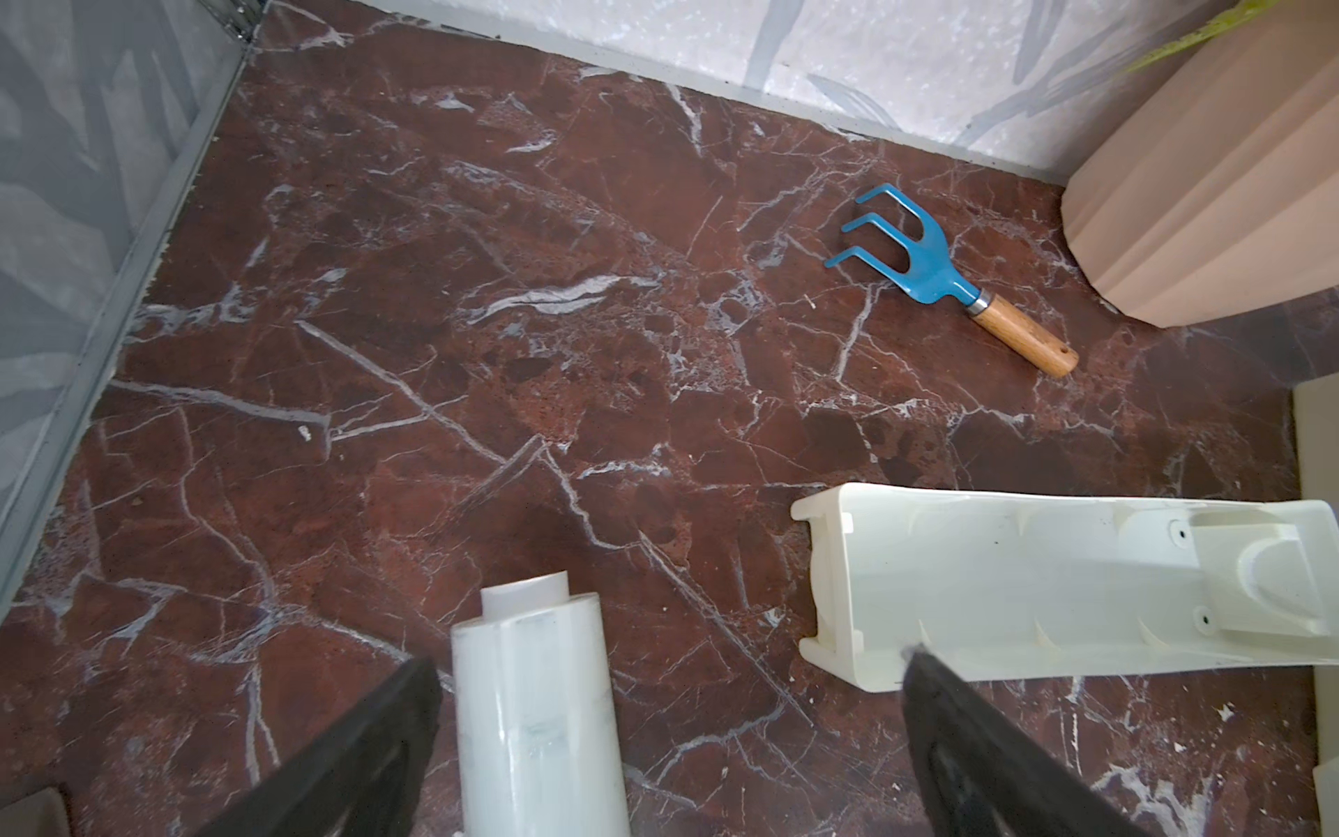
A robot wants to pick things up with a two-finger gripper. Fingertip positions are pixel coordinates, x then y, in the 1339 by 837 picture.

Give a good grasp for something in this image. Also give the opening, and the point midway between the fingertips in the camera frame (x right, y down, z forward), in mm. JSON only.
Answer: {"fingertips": [[981, 284], [1020, 386]], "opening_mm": 80, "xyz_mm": [255, -59, 358]}

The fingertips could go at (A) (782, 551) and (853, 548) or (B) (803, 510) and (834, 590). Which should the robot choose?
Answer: A

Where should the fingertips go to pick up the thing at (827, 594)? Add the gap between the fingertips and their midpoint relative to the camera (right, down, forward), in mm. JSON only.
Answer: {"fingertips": [[783, 602], [858, 610]], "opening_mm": 43, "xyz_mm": [82, 94, 249]}

